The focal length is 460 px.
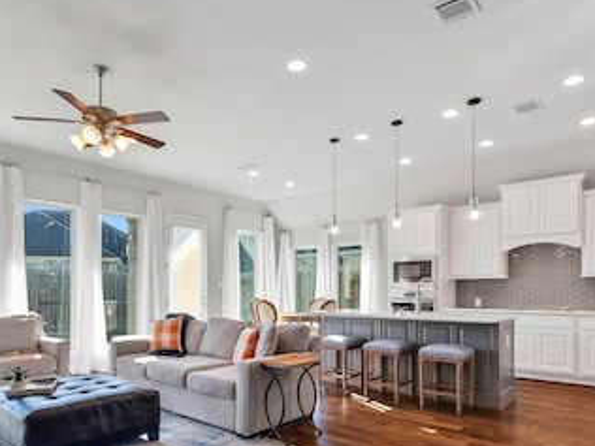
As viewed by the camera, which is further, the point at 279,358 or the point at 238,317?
the point at 238,317

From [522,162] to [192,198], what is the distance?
503cm

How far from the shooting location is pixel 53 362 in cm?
448

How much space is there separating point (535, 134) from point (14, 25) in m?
5.33

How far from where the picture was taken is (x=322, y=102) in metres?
4.62

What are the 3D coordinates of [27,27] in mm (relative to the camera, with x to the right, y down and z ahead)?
(-1836, -1286, 3197)

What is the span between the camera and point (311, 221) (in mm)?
8919

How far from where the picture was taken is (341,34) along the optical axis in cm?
346

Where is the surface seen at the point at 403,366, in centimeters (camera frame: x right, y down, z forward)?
(115, 161, 499)

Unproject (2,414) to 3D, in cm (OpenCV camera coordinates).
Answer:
(-197, 129, 279)

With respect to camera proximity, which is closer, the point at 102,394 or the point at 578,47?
the point at 102,394

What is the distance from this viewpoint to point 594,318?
17.9 feet

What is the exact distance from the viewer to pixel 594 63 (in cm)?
403

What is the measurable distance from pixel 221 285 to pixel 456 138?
4554 millimetres

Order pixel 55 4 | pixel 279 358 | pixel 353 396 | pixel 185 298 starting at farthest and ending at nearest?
pixel 185 298
pixel 353 396
pixel 279 358
pixel 55 4

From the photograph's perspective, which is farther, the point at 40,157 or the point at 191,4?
the point at 40,157

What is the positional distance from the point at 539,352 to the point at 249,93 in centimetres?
464

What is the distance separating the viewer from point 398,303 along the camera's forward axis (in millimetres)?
6974

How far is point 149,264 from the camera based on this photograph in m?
6.93

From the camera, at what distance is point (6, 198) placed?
213 inches

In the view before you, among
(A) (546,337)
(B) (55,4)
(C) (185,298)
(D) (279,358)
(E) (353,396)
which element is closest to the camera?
(B) (55,4)

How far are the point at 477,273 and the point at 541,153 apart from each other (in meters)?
1.76

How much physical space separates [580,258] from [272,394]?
455 cm
